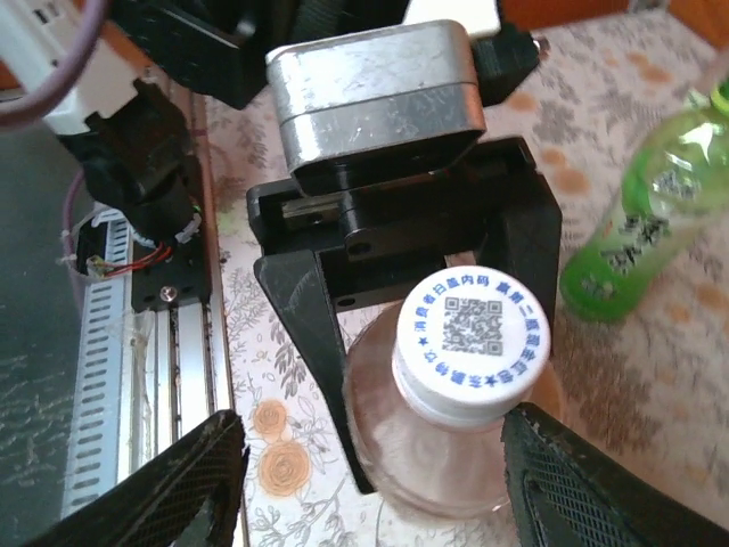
If this photo were rotated a quarter turn anticlockwise, which part would the green bottle at (674, 190) end up in, bottom or top?
A) top
B) bottom
A)
Seen from the camera, does reaching the white cap at (472, 344) from its left put the hand between the green bottle at (674, 190) and the white cap at (472, 344)?
A) no
B) yes
A)
Suppose a laser rangefinder on the camera measures both. Which reflection returns sooner, the green bottle at (674, 190) or the white cap at (472, 344)?
A) the green bottle
B) the white cap
B)
